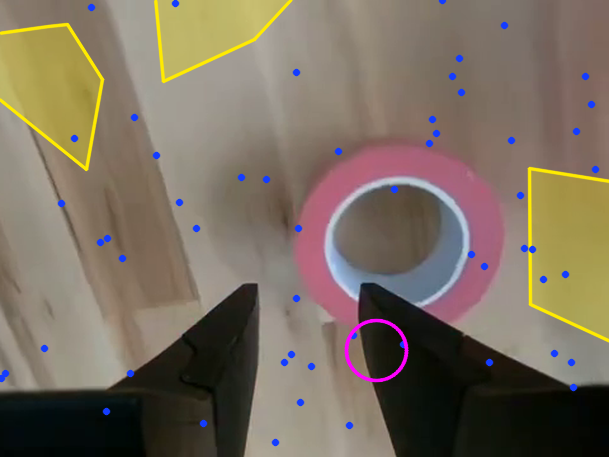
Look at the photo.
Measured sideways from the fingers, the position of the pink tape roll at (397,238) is 3 centimetres to the right.
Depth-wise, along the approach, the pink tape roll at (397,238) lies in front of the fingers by 4 centimetres.
